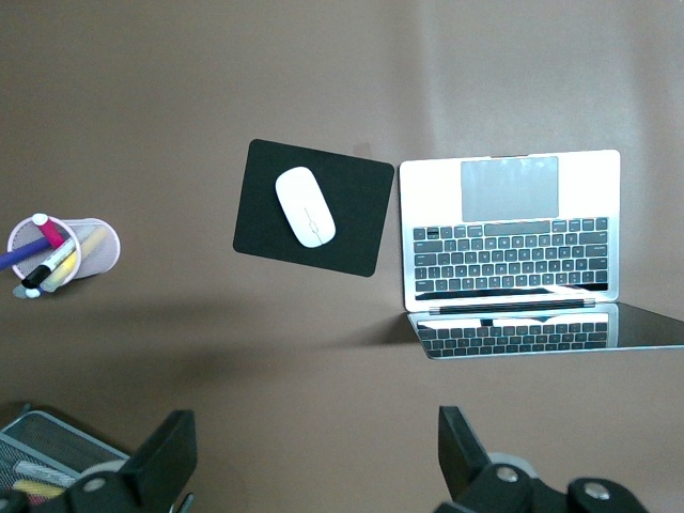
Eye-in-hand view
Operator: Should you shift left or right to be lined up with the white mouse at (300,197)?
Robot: left
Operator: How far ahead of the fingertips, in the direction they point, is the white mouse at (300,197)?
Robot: around 16.2 in
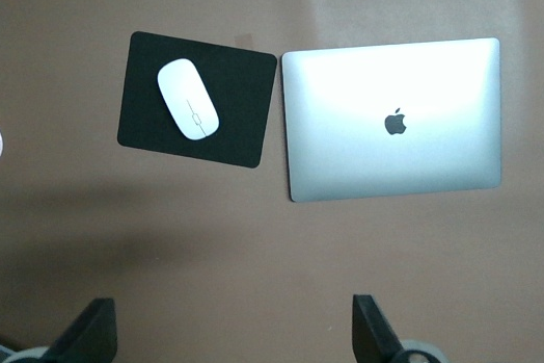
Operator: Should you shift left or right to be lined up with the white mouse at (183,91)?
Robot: left
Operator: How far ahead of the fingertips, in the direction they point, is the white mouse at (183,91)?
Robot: around 15.4 in
